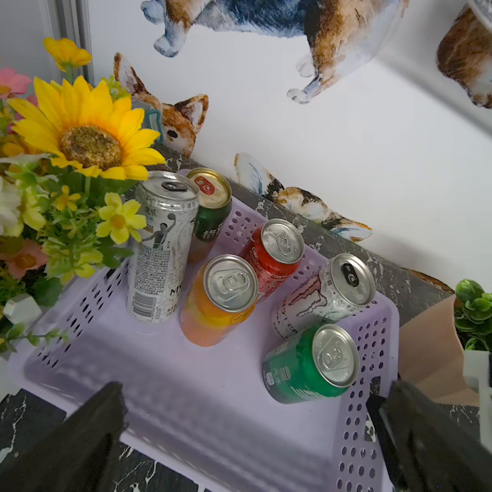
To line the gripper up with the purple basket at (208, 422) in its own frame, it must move 209mm down.
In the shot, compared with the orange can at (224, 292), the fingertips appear lower.
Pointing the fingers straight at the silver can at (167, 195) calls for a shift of 82mm to the left and 12mm up.
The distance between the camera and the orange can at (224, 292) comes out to 258mm.
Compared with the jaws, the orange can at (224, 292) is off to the left.
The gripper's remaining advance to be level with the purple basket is 119mm.
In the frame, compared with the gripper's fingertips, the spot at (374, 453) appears lower.
